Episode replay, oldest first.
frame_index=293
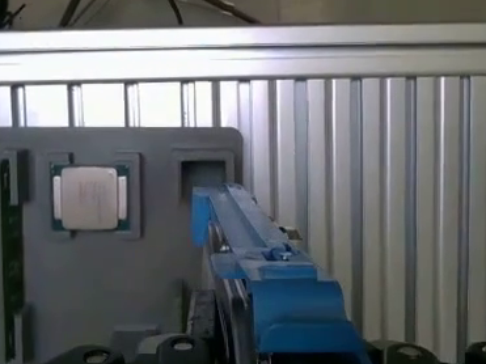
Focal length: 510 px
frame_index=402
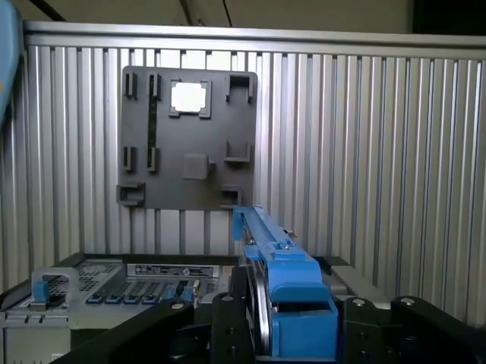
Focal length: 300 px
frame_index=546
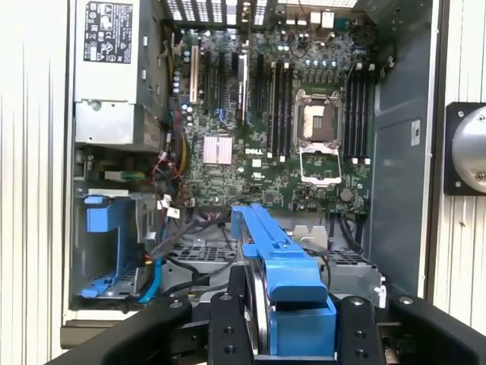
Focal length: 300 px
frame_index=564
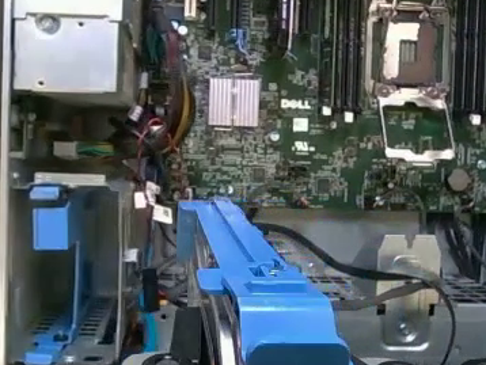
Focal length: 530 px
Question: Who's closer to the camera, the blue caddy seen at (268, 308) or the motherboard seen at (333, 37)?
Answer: The blue caddy.

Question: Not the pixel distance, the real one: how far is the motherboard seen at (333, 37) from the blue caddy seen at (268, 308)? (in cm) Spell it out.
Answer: Forty centimetres.

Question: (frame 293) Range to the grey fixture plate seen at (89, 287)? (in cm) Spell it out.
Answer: Thirty-six centimetres.

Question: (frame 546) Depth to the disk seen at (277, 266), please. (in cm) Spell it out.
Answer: Eleven centimetres.

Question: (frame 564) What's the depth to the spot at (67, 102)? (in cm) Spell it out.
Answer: Thirty-eight centimetres.

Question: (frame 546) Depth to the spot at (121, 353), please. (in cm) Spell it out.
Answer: Eight centimetres.

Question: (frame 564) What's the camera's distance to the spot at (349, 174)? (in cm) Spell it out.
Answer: Forty-nine centimetres.

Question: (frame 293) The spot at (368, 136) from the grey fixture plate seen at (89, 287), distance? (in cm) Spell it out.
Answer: Twenty-three centimetres.

